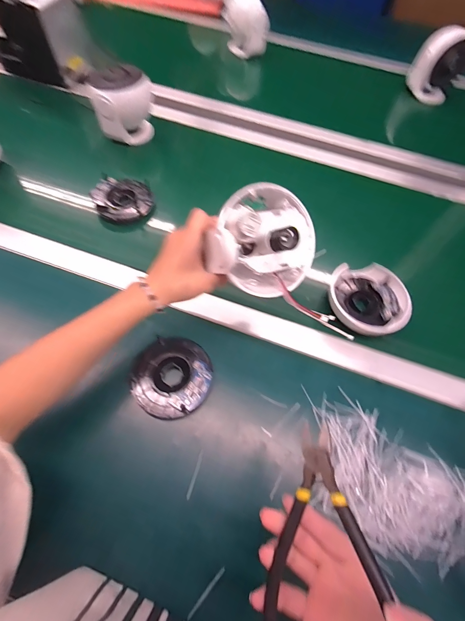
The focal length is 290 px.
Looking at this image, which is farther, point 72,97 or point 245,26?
point 245,26

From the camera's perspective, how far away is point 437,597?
11.92 inches

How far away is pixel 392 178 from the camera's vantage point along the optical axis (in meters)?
0.669

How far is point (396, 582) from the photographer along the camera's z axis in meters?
0.307

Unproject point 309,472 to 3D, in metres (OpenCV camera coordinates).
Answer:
(0.059, 0.125, 0.222)

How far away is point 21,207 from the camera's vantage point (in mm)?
648

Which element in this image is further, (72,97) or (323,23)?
(323,23)

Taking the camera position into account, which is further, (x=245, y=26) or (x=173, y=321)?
(x=245, y=26)

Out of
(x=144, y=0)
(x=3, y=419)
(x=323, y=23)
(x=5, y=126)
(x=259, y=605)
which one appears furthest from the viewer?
(x=323, y=23)

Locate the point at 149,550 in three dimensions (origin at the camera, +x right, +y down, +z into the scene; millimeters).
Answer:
(-85, 246, 296)

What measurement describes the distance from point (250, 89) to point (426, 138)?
55.8 centimetres

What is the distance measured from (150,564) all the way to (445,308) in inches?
32.36

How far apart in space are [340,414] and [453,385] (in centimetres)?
20.8

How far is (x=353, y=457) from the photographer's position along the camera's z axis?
35.5cm

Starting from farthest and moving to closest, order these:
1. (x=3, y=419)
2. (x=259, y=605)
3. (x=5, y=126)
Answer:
(x=5, y=126), (x=3, y=419), (x=259, y=605)

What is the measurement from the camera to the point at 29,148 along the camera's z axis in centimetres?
80.7

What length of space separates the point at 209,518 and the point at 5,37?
1021 mm

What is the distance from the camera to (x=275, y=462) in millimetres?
348

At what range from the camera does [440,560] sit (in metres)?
0.318

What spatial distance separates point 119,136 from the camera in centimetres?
59.4

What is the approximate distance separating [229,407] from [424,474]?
253 millimetres

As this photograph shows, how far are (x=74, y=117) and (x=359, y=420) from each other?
92.1 centimetres

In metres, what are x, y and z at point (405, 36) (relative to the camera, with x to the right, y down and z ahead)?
(1.080, -1.703, 1.797)
